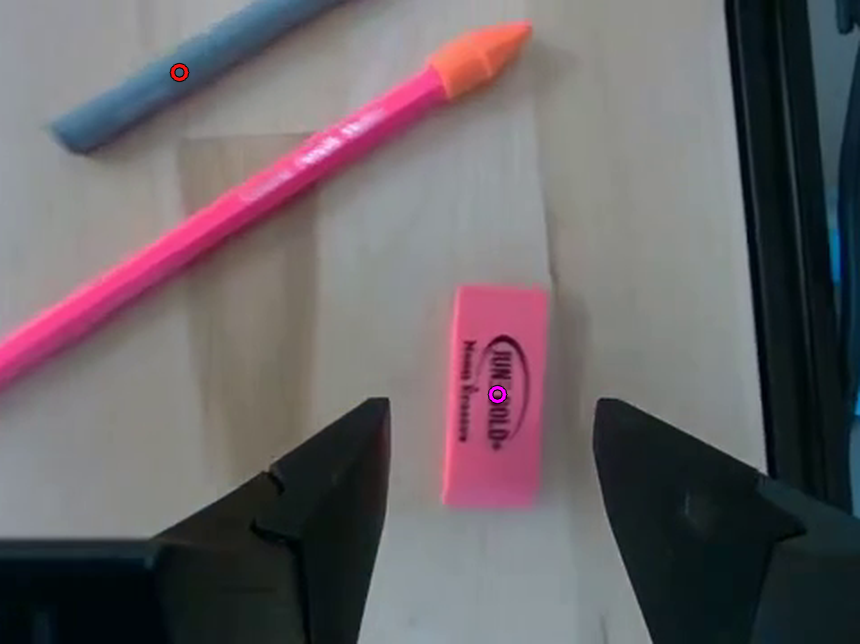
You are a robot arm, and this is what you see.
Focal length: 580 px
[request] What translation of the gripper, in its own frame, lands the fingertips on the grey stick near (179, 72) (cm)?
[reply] 7 to the left, then 6 up, then 4 forward
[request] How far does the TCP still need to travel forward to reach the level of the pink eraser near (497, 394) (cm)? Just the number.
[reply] 2
